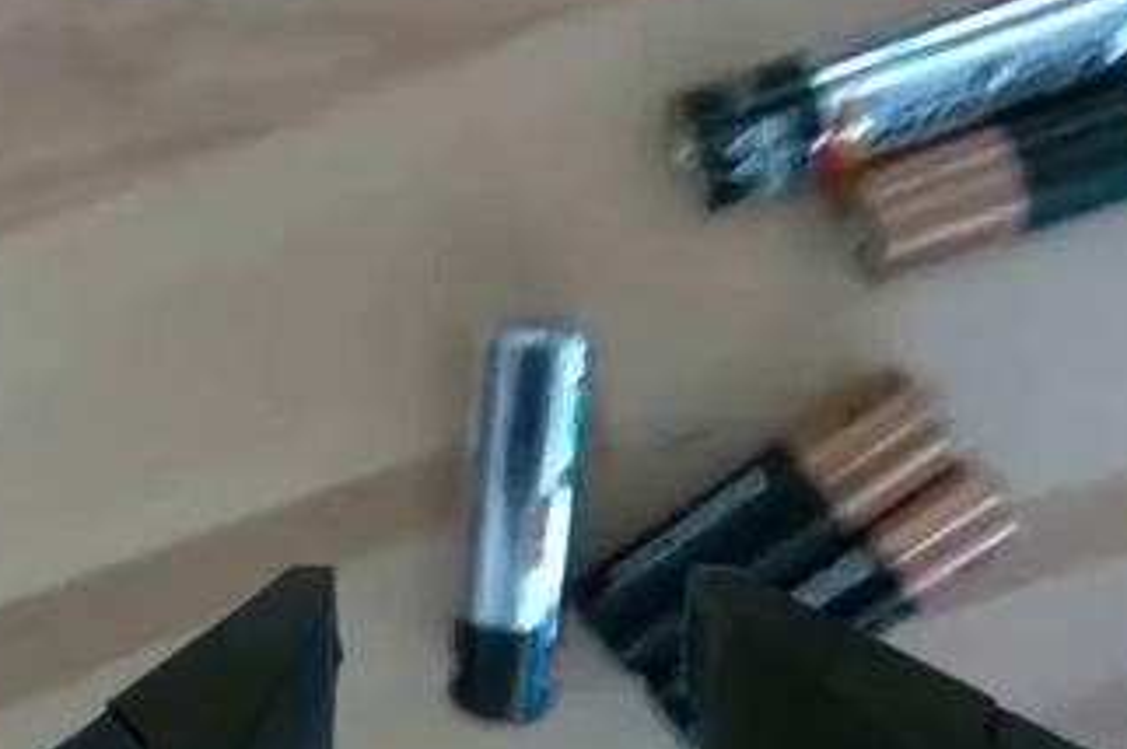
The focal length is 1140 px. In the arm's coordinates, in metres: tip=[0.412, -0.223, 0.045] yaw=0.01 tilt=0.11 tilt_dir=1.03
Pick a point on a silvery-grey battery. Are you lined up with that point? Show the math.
Silvery-grey battery: at (530, 421)
Spot straight below the gripper: (471, 506)
Offset right in the picture ≈ 0.007 m
Offset up in the picture ≈ 0.011 m
Picture right, in the arm's axes = (cos(yaw), sin(yaw)) = (cos(0.01), sin(0.01)) = (1.000, 0.010)
Picture up, in the arm's axes = (-sin(yaw), cos(yaw)) = (-0.010, 1.000)
Move = offset right · picture right + offset up · picture up = 0.007 · (1.000, 0.010) + 0.011 · (-0.010, 1.000) = (0.007, 0.011) m
New position = tip + move = (0.412, -0.223) + (0.007, 0.011) = (0.419, -0.212) m
Distance to move = √(0.007² + 0.011²) = 0.013 m
Lined up (within 0.02 m)? 0.013 < 0.02, so yes
